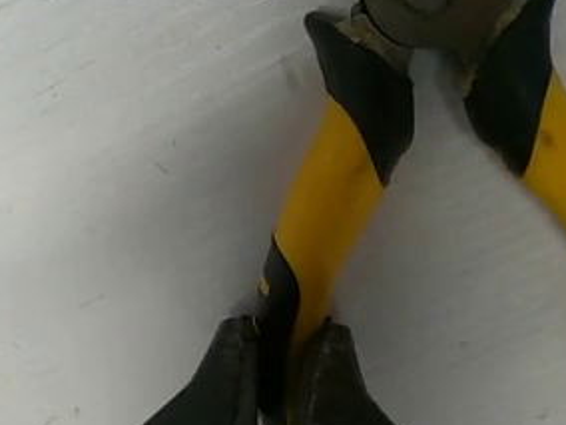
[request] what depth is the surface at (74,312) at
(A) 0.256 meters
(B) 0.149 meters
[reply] B
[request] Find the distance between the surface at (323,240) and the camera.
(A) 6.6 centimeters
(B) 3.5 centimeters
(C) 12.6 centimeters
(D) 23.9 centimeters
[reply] C
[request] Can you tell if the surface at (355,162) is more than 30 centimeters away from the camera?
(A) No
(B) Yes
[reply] A
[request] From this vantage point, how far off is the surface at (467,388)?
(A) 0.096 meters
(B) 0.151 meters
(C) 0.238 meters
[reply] B
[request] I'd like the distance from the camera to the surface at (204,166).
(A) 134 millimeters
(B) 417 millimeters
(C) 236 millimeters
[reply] A
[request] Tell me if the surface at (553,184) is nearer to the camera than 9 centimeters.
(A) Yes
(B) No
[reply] B
